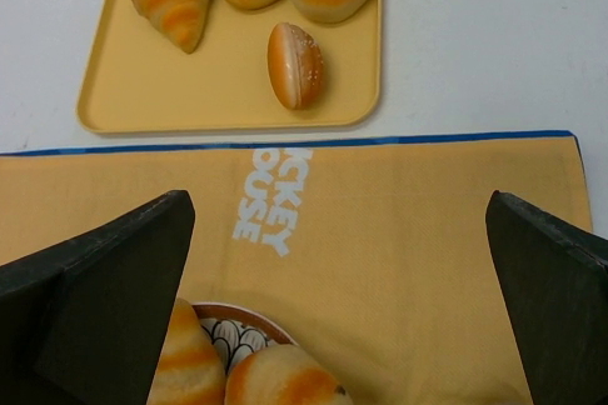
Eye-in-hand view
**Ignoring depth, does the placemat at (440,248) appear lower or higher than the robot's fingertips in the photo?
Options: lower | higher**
lower

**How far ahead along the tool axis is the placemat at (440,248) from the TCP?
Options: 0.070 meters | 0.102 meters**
0.102 meters

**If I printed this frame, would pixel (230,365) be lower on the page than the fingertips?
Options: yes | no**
yes

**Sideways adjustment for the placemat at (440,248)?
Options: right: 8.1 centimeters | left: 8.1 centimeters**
right: 8.1 centimeters

